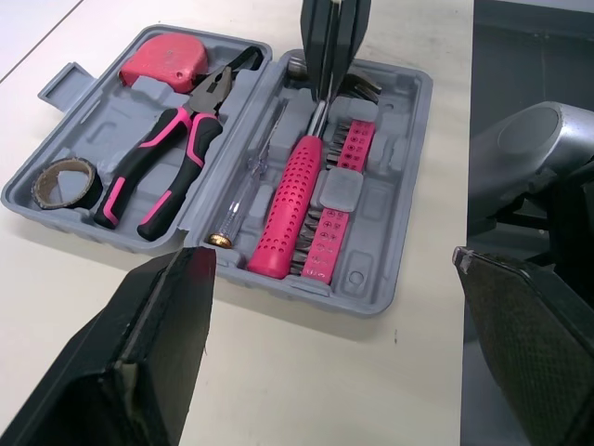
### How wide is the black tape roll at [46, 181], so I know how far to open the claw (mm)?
~41 millimeters

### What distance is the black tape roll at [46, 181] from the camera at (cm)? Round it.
~23 centimeters

